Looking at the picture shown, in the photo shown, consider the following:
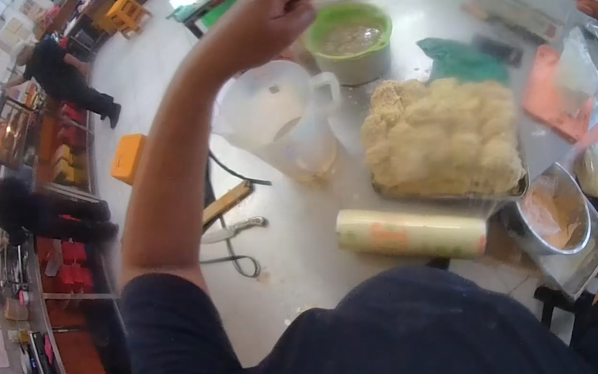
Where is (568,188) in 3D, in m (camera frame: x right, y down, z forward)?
(0.888, -0.023, 0.675)

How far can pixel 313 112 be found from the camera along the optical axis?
56.1cm

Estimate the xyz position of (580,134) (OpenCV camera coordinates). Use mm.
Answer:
(773, -184, 531)

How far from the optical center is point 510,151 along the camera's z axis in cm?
48.1

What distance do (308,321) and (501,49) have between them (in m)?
0.90

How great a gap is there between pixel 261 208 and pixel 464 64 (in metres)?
0.70

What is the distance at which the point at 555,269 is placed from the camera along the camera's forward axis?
2.318 ft

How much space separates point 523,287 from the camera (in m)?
1.02

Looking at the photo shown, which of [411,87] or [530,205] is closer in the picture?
[411,87]

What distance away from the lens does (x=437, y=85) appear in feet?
1.93

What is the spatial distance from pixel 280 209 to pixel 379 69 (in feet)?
1.57

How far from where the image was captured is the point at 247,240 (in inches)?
29.97

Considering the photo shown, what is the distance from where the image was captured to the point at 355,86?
0.78 meters

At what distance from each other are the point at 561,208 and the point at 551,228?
0.08m

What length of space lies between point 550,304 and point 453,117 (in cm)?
109.7

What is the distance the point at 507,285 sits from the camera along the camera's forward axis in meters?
1.09

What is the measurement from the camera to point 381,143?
0.59m

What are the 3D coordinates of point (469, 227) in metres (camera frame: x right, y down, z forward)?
(0.337, 0.076, 0.509)

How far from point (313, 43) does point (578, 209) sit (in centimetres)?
97.6
